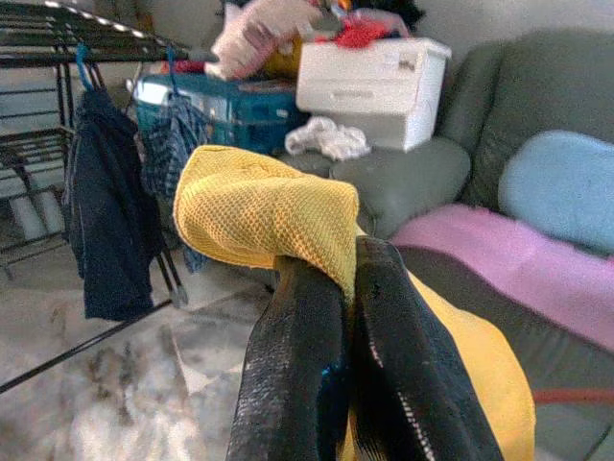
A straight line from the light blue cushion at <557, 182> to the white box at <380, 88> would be 20.6 in long.
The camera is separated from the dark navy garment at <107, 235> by 29.6 in.
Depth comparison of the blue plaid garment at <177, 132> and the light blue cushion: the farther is the light blue cushion.
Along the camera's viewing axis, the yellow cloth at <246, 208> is 3.3 in out.
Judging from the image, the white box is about 17.7 in long.
